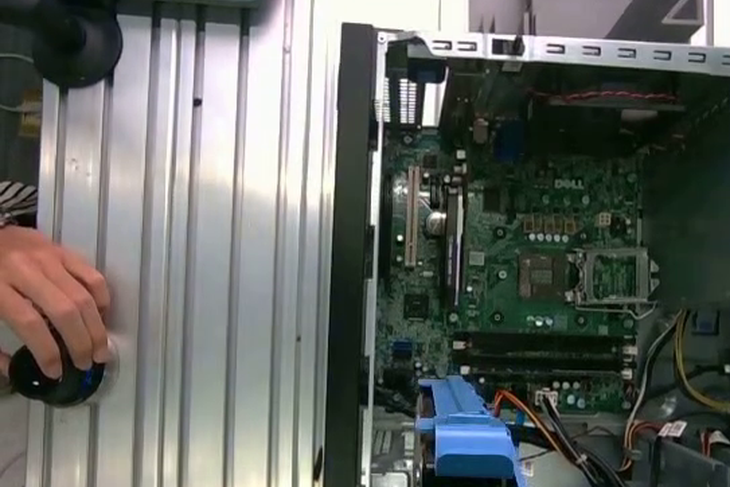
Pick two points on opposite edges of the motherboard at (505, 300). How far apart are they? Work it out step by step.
Physical size ≈ 20.8 cm
Endpoints: (494, 392), (524, 159)
Apparent size = √((524 - 494)² + (392 - 159)²) = 235 px
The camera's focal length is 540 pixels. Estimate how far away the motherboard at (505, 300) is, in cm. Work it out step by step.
Distance from the camera = focal length · physical size / apparent size = 540 · 20.8 / 235 = 47.8 cm
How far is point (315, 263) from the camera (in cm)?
48.4
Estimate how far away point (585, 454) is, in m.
0.417
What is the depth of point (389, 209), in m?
0.465
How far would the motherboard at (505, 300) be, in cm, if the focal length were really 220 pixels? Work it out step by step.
Distance from the camera = focal length · physical size / apparent size = 220 · 20.8 / 235 = 19.5 cm
